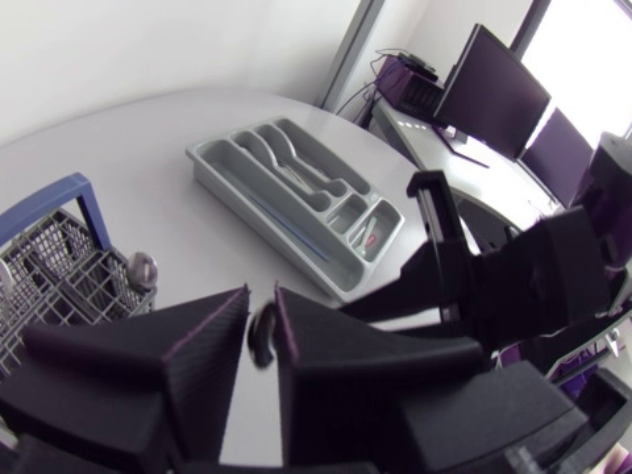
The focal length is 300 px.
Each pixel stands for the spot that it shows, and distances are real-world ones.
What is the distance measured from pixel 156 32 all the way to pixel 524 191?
6.151 feet

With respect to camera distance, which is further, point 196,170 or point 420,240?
point 420,240

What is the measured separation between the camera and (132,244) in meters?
0.360

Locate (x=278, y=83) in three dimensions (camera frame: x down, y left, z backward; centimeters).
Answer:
(-57.7, 13.0, -101.3)

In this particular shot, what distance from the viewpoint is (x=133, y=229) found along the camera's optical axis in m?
0.375

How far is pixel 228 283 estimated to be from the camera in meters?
0.394

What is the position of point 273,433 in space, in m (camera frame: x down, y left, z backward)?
(0.231, 0.041, -0.291)

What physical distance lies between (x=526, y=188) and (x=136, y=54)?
1985mm

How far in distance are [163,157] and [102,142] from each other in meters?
0.135

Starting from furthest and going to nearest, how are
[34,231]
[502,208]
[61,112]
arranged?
1. [502,208]
2. [61,112]
3. [34,231]

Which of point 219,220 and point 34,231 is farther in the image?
point 219,220

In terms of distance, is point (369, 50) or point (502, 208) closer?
point (502, 208)

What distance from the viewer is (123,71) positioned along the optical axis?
487mm

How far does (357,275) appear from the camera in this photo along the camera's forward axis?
0.473m

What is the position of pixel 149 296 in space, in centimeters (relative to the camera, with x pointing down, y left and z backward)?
(5.3, 13.8, -21.9)

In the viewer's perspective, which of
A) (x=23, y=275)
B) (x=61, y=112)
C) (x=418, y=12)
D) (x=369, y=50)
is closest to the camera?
(x=23, y=275)

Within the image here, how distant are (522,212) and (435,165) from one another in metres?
0.603

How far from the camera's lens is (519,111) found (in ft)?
3.547

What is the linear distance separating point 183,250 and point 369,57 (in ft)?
4.827

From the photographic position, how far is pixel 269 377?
1.100 ft

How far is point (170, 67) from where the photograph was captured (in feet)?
1.940

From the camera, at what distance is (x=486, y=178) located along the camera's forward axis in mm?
1198

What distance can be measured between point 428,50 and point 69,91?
2.088 m
